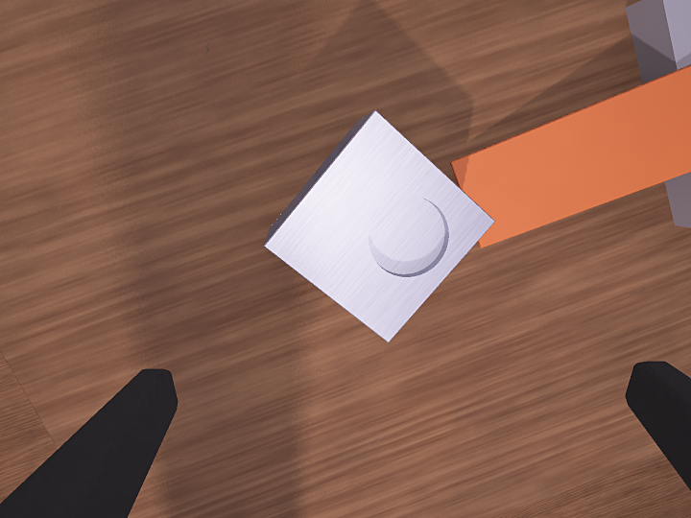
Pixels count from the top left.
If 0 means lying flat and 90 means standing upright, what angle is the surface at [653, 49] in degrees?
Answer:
90°
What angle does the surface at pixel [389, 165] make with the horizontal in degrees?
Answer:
0°
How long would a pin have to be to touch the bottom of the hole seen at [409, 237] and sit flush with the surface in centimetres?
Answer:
0.6 cm
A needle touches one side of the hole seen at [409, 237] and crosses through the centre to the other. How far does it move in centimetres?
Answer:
3.9 cm
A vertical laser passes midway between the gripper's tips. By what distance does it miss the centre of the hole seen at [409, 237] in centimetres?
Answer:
3.4 cm
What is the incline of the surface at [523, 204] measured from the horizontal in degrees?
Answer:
12°
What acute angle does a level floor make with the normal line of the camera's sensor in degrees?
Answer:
76°
